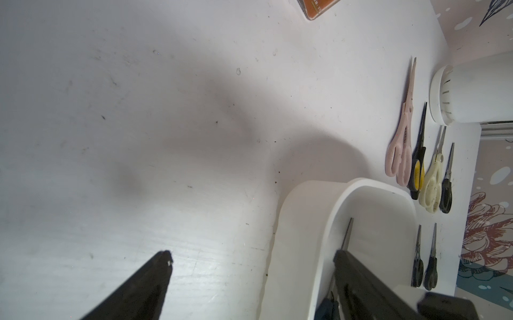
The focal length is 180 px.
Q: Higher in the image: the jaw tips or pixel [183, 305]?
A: The jaw tips
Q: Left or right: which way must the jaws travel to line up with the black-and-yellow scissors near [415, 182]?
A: Right
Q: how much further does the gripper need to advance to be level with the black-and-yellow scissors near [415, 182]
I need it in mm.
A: 213mm
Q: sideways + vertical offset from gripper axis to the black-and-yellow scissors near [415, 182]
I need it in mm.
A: Right 300mm / down 102mm
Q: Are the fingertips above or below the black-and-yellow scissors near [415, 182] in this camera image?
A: Below
